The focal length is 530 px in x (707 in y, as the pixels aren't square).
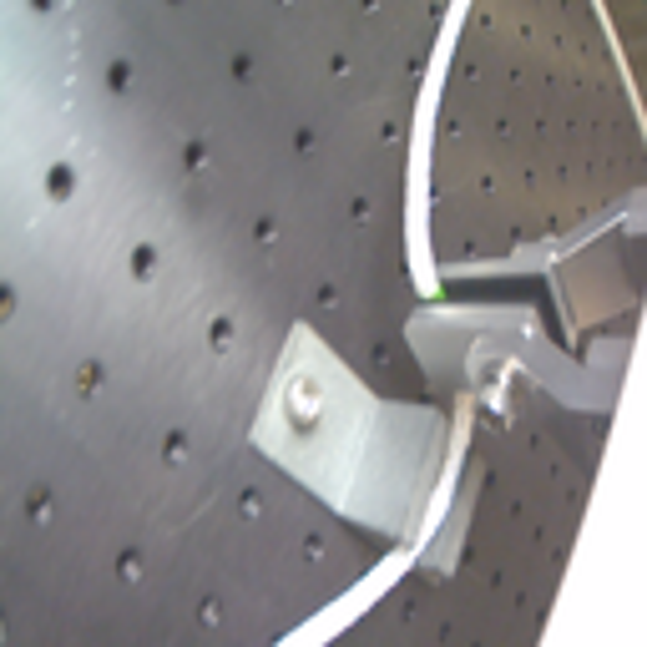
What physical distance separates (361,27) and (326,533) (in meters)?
0.119

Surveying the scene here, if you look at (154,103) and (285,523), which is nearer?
(154,103)

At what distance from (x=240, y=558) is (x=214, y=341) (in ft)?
0.144

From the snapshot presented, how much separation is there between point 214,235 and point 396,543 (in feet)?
0.253

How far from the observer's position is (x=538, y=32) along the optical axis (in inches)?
9.07

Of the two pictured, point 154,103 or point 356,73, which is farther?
point 356,73

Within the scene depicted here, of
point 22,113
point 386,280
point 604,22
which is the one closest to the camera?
point 22,113

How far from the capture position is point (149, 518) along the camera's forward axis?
0.120 meters

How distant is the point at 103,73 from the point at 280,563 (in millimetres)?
106

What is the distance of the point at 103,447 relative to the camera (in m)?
0.113

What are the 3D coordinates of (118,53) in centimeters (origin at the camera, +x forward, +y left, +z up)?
(11.5, 4.8, 4.8)

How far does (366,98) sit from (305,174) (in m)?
0.032

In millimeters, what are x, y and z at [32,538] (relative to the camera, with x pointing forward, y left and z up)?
(103, 63, -36)

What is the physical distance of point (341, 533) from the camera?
0.155m

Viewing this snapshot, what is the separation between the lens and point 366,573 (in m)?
0.161

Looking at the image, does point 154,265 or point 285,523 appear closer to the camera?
point 154,265

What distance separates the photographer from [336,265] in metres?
0.154

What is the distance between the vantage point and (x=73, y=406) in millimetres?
109

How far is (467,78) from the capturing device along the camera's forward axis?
7.68 inches

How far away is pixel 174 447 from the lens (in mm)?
129

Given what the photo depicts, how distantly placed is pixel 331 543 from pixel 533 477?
115 mm

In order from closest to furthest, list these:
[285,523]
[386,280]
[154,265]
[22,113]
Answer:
[22,113] → [154,265] → [285,523] → [386,280]

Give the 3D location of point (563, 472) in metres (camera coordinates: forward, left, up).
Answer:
(0.239, -0.120, -0.055)
